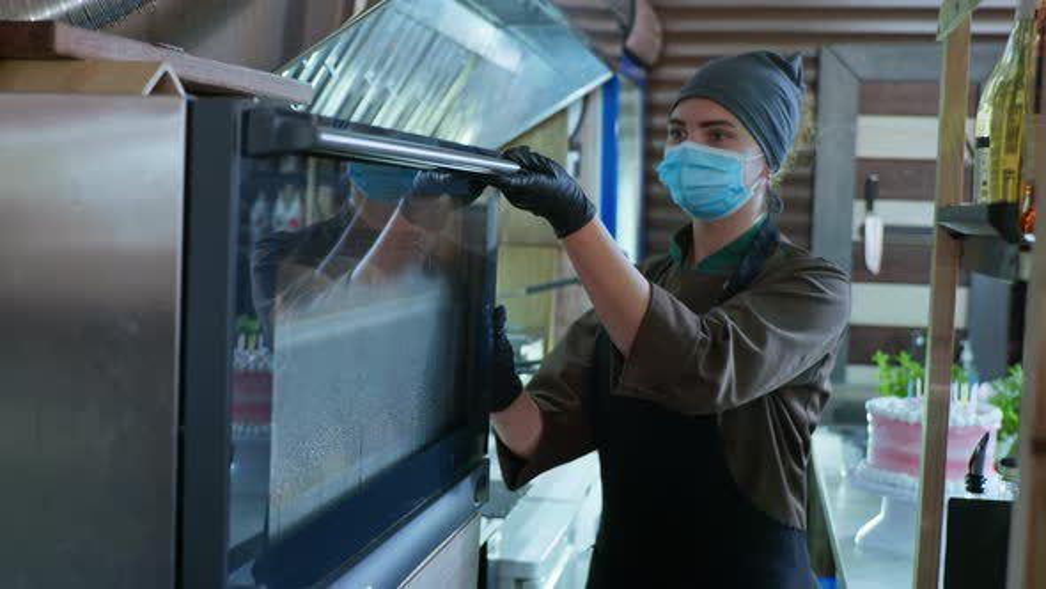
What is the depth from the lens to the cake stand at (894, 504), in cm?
308.8
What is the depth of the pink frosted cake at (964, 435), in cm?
319.7
